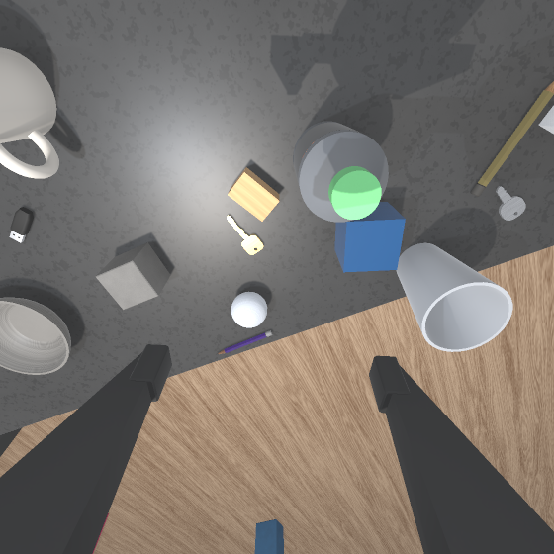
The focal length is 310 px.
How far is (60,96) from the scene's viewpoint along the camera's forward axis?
0.919 feet

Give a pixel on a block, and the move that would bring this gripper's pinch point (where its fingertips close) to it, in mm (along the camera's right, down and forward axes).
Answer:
(253, 194), offset (-20, -109, 190)

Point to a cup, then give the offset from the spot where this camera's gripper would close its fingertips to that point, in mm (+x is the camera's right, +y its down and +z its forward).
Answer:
[459, 309], offset (191, 4, 214)

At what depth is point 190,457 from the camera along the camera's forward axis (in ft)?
6.942

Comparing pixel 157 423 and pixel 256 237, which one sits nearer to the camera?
pixel 256 237

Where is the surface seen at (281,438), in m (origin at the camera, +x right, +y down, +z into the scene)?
(0.029, 1.038, 2.017)

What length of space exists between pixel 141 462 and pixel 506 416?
93.10 inches

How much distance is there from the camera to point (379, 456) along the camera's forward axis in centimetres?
212.3

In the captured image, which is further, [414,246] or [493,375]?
[493,375]

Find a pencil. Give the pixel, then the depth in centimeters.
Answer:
[246, 342], 41.8 centimeters

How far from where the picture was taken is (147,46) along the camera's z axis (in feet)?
0.861

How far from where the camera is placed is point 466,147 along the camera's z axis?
0.304 meters

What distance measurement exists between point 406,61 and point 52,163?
31.6 cm

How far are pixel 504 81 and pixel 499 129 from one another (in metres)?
0.039

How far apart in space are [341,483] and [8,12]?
2.751 meters

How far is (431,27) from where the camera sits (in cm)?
25.7

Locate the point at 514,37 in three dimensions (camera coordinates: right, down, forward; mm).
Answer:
(197, -199, 261)

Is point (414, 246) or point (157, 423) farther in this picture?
point (157, 423)

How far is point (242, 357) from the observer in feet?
5.443

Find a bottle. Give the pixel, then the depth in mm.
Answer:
(339, 171), 195 mm

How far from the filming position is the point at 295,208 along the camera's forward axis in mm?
333

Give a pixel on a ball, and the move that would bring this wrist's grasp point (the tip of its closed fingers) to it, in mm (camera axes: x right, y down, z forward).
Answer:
[248, 310], offset (-29, 7, 240)

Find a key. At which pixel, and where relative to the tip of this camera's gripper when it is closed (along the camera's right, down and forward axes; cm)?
(247,239), offset (-3.0, -7.1, 23.5)
